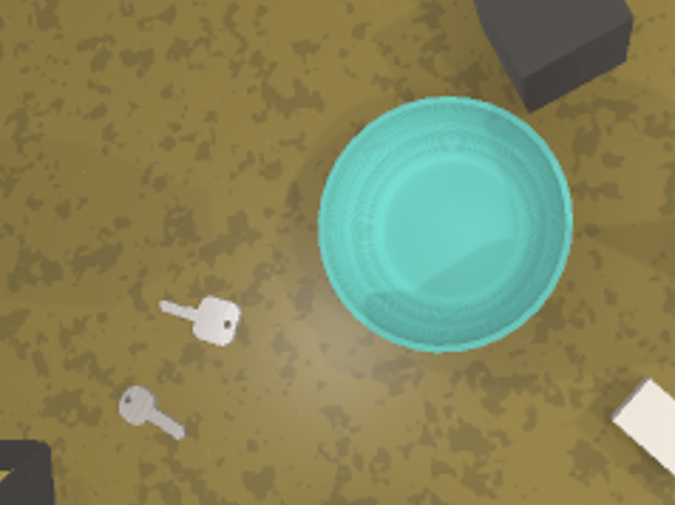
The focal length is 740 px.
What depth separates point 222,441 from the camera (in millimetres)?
372

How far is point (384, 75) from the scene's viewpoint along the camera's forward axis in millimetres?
366

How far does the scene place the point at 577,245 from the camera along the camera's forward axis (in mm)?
328

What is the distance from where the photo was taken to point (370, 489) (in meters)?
0.347

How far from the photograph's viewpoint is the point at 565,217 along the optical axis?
0.997ft

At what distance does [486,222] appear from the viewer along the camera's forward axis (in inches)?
13.31

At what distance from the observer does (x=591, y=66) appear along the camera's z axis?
0.315 metres

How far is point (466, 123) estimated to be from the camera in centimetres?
33.3
